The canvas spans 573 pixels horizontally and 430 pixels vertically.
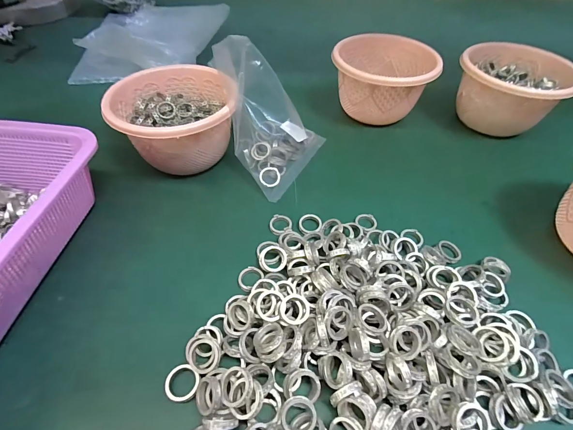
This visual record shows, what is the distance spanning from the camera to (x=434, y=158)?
418 millimetres

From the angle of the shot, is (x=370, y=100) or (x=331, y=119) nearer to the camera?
(x=370, y=100)

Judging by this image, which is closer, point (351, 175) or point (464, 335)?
point (464, 335)

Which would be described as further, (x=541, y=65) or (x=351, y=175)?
(x=541, y=65)

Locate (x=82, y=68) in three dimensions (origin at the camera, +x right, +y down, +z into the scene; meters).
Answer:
(-0.380, -0.273, 0.564)

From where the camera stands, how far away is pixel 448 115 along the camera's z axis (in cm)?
49.3

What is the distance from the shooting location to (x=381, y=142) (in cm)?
44.1

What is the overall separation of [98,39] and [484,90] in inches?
24.48

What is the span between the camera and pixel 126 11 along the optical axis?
720mm

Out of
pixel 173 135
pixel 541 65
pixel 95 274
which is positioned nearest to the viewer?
pixel 95 274

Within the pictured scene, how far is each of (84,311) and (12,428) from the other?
0.283 feet

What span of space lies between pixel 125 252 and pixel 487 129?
498mm

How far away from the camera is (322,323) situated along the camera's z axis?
23.1cm

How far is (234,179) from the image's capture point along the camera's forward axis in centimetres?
38.2

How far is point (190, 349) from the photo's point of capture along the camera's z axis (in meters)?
0.240

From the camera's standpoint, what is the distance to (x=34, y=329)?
0.257m

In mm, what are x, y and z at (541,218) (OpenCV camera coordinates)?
(284, 4, 337)

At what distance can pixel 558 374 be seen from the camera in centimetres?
23.5

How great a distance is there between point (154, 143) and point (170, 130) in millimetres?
24

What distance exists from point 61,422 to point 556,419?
14.11 inches

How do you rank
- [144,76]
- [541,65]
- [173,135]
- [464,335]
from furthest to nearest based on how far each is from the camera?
1. [541,65]
2. [144,76]
3. [173,135]
4. [464,335]

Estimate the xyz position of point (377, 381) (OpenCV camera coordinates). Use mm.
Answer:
(66, 120, 220)

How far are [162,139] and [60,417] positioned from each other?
254mm
